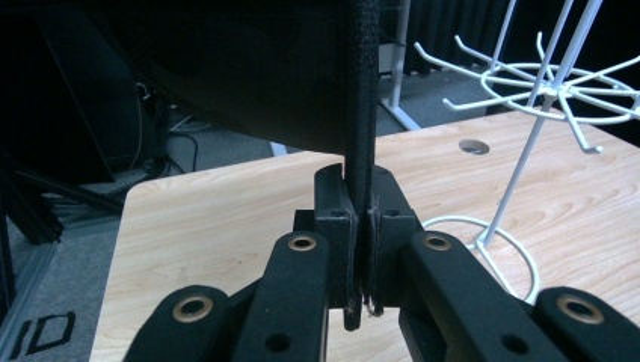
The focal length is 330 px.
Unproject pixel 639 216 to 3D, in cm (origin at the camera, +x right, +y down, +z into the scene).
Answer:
(40.7, 4.5, 41.5)

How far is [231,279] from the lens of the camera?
34.8cm

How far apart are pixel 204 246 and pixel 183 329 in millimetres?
354

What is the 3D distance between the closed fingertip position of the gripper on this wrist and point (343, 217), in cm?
3.3

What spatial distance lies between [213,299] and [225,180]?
44.4cm

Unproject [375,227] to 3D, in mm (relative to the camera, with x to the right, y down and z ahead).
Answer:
(14, 11, 81)

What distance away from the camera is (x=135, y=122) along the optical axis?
124.0 centimetres

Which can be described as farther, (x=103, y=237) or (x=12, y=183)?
(x=103, y=237)

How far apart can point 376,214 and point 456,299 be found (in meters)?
0.030

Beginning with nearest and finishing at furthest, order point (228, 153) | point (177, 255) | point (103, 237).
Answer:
point (177, 255) → point (103, 237) → point (228, 153)

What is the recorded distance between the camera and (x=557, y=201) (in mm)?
439

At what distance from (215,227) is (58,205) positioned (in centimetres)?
114.1

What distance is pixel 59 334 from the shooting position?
0.876 metres

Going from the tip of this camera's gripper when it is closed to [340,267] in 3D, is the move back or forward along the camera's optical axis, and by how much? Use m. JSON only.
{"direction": "back", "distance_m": 0.028}

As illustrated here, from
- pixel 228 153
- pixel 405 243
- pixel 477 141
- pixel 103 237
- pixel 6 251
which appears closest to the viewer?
pixel 405 243

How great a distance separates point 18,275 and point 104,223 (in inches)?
10.78

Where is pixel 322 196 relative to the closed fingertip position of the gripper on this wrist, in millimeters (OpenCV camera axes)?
(-9, 2, -22)

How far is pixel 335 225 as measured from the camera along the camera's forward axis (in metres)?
0.080

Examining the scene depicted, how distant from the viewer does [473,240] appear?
388 mm

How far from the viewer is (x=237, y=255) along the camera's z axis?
1.230 ft

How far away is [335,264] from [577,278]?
0.381 metres

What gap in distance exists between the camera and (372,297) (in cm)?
8.6

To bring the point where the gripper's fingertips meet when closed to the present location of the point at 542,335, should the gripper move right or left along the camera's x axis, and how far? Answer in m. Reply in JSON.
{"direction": "right", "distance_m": 0.024}

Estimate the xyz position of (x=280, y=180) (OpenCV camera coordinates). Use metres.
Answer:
(-0.059, -0.002, 0.486)

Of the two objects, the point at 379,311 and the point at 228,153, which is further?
the point at 228,153

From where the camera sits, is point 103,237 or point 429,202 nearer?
point 429,202

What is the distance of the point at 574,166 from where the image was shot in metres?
0.500
